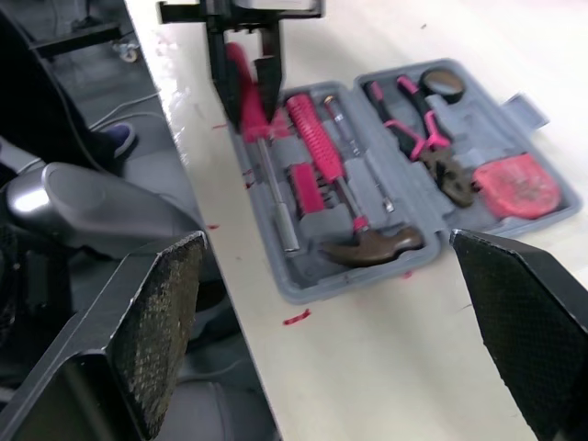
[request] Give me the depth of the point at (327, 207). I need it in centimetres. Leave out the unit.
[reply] 27.4
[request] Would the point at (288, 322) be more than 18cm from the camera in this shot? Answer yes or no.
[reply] Yes
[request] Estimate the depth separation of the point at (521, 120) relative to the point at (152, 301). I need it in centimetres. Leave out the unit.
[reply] 24.5
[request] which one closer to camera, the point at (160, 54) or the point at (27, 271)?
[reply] point at (27, 271)
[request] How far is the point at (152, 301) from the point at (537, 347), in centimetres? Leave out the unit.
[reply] 7.4
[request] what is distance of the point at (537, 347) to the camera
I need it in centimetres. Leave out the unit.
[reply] 6.8
